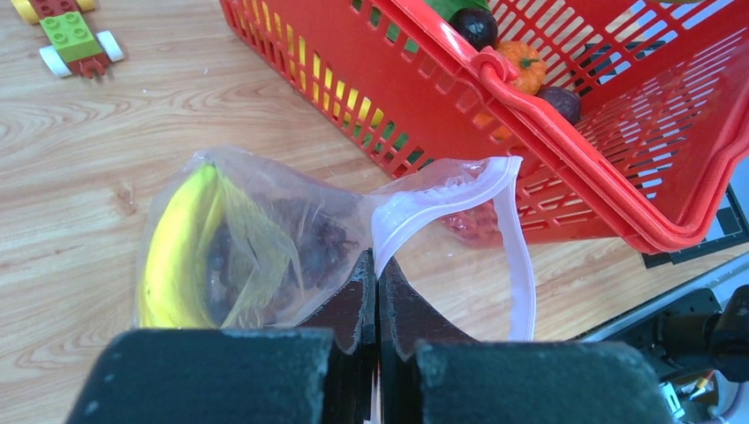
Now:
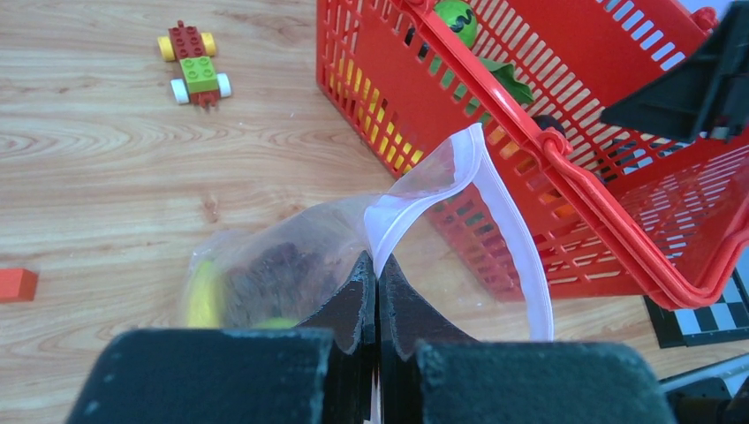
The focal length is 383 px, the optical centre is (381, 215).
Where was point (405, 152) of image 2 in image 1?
[339, 97]
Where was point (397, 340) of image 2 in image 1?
on the gripper
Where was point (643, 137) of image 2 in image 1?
[618, 38]
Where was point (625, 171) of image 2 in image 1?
[601, 81]
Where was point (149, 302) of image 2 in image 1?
[72, 317]
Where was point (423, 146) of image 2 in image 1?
[357, 87]
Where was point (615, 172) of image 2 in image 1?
[589, 84]
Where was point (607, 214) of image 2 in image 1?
[567, 151]
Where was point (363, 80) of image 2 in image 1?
[271, 16]
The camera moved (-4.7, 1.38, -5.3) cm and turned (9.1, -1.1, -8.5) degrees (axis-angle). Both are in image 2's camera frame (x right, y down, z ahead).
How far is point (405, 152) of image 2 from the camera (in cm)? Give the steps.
In image 1: (339, 97)
Lens distortion: small
Corrected for the turn = (339, 97) rotated by (-9.1, 1.1, 8.5) degrees = (361, 157)
Shift in x = 361 - 405 = -44 px
Pixels from centre = 361 - 381 = -20 px
Depth = (focal length * move right - pixels from centre * move ahead) / shift = (383 * (-4.7) - (-20) * (-5.3)) / (-44) = (-1800.1 - 106) / (-44) = -1906.1 / (-44) = 43.3 cm
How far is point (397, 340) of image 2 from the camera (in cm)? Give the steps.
In image 1: it moves with the camera, so can't triangulate
Depth by eye: about 6.9 cm
